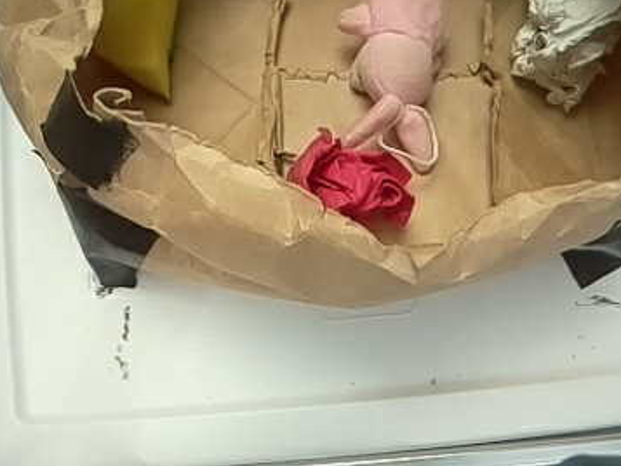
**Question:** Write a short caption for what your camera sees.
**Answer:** Pink plush toy and crumpled items in a brown paper container

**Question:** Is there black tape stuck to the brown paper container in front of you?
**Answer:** Yes, there is.

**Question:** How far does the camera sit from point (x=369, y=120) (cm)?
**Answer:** 26.1 centimetres

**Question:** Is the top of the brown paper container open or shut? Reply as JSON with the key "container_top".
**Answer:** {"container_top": "open"}

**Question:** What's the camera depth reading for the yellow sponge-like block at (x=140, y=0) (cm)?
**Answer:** 27.6 centimetres

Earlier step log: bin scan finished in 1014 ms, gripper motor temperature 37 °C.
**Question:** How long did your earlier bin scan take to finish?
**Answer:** The bin scan finished in 1014 ms.

